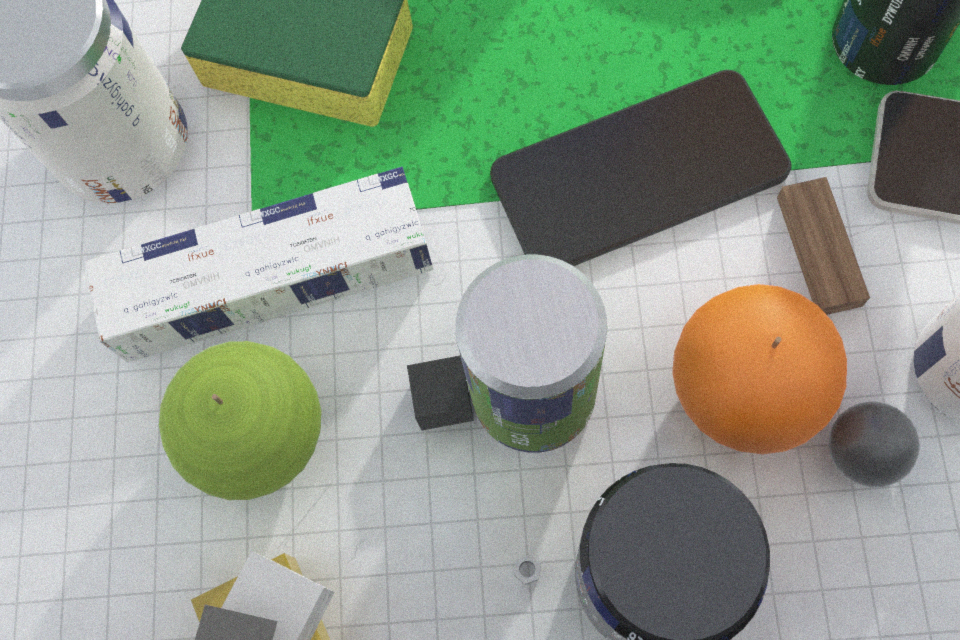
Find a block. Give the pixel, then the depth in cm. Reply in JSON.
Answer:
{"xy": [440, 393], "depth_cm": 55.1}

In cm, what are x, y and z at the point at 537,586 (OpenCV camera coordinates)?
(2.9, 13.5, 54.5)

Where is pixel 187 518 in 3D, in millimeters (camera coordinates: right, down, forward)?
(-155, 105, 566)

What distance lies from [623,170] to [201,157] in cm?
24.8

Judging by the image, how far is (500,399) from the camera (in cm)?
46.8

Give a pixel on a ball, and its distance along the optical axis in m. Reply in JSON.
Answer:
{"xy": [874, 444], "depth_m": 0.516}

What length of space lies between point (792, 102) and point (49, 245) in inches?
17.31

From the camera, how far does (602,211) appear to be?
23.56 inches

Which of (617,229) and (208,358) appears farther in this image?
(617,229)

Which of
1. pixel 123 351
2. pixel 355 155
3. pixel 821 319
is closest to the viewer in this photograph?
pixel 821 319

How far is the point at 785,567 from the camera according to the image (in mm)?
541

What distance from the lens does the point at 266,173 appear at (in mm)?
628

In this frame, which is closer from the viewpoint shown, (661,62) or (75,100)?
(75,100)

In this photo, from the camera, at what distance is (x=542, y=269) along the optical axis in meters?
0.469

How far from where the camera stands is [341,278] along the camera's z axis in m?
0.574

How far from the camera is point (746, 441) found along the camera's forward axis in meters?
0.512

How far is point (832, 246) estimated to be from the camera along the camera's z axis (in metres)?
0.578

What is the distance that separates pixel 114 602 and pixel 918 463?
422 millimetres

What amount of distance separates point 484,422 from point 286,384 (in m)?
0.102
